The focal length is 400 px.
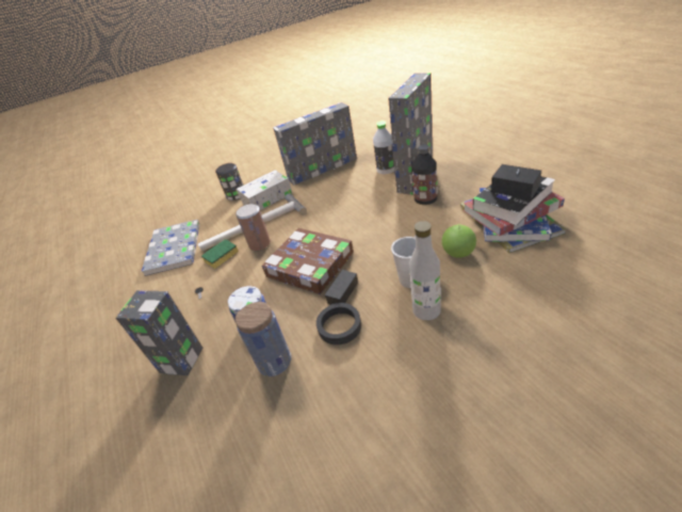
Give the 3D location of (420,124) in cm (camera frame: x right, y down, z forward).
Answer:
(23.2, -38.4, 117.7)

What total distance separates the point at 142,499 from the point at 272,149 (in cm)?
131.0

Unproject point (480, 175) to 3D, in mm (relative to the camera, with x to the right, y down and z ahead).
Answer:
(436, -252, 1263)

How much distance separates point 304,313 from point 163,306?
306mm

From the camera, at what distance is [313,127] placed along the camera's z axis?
1337 mm

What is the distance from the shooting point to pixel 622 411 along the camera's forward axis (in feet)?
2.16

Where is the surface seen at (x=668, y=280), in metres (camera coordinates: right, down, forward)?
(0.684, 0.050, 0.841)

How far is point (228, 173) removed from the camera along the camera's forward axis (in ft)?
4.39

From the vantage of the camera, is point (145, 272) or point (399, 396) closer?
point (399, 396)

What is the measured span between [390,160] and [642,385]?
915 mm

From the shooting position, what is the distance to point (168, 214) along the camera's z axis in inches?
55.33

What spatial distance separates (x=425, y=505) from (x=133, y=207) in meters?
1.38

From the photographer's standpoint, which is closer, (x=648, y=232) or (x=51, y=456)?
(x=51, y=456)

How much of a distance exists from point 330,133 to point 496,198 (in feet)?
2.07

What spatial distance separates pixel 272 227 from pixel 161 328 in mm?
528

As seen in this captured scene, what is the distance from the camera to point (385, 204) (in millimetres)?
1230

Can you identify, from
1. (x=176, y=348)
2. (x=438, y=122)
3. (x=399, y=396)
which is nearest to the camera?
(x=399, y=396)

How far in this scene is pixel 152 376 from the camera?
87.8cm

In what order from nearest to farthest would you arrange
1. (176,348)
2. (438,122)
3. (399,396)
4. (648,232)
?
1. (399,396)
2. (176,348)
3. (648,232)
4. (438,122)

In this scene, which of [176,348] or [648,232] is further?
[648,232]

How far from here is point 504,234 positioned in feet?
3.22

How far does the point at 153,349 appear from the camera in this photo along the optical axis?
0.81 metres

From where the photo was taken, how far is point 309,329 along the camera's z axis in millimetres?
904
